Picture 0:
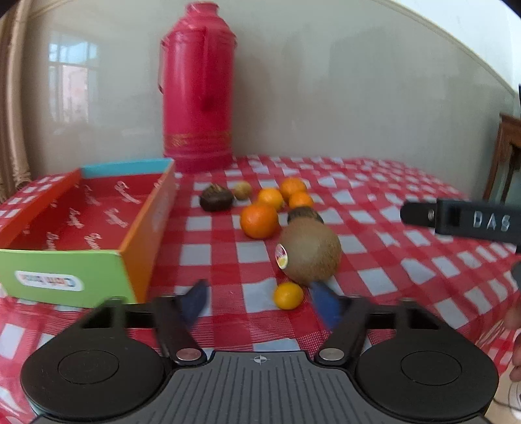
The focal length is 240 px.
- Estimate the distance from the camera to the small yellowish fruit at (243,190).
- Roughly 0.341 m.
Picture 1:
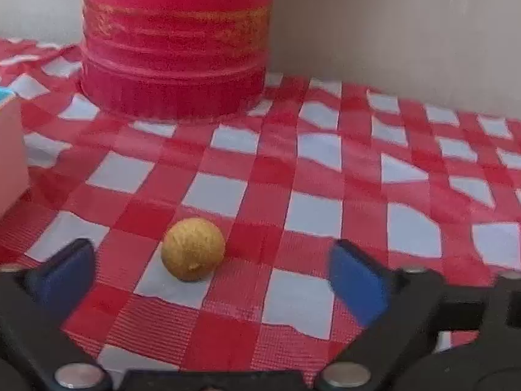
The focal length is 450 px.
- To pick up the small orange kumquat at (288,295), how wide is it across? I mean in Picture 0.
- Somewhere near 0.024 m.
